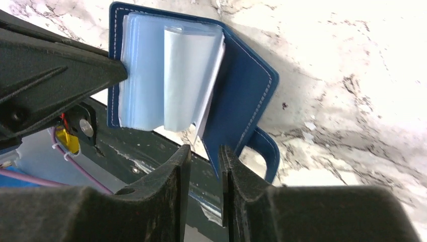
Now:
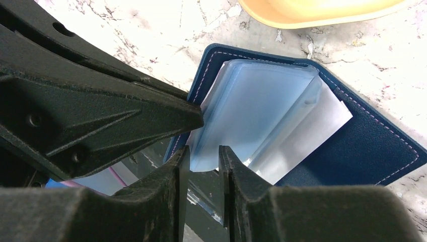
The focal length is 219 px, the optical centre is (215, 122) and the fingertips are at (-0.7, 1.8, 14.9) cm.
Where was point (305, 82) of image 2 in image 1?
[211, 39]
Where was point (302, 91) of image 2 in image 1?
[210, 47]
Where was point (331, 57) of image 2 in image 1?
[234, 7]
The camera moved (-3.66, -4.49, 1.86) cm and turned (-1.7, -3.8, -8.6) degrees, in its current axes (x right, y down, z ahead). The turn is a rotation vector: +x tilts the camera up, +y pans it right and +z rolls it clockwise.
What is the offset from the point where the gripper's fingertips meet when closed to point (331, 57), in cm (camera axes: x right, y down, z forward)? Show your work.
Match in image 1: (234, 7)
Lens distortion: small
Without the rotation = (234, 7) rotated by (1.7, 3.8, 8.6) degrees = (267, 3)
Shift in x = 267 - 331 = -64 px
Pixels from centre = 267 - 215 = 52 px
Depth = (focal length * move right - pixels from centre * move ahead) / shift = (219 * (-3.66) - 52 * 1.86) / (-64) = (-801.54 - 96.72) / (-64) = -898.26 / (-64) = 14.0 cm
Right of the camera = (x - centre x) * depth / focal length = (331 - 215) * 14.0 / 219 = 7.4 cm
Down from the camera = (y - centre y) * depth / focal length = (57 - 122) * 14.0 / 219 = -4.2 cm
From the fingertips = (right, down, depth) - fingertips = (7.4, -4.2, 14.0) - (-0.7, 1.8, 14.9) = (8.1, -6.0, -0.9) cm
Would closing now pinch that exact spot? no
